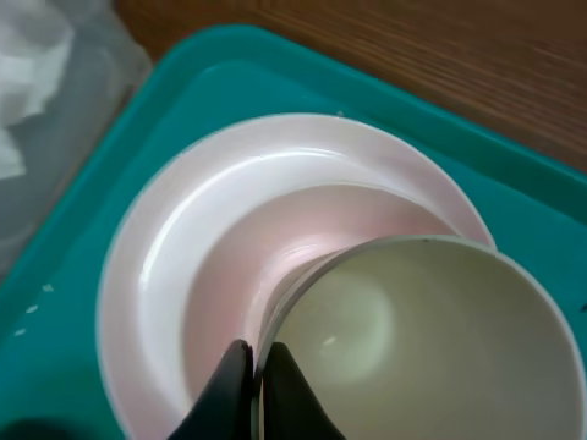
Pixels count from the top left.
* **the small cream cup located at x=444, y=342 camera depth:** 13.2 centimetres
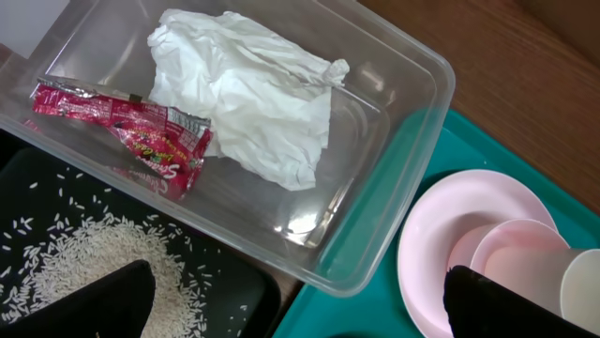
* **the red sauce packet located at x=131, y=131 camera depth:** 25.7 centimetres
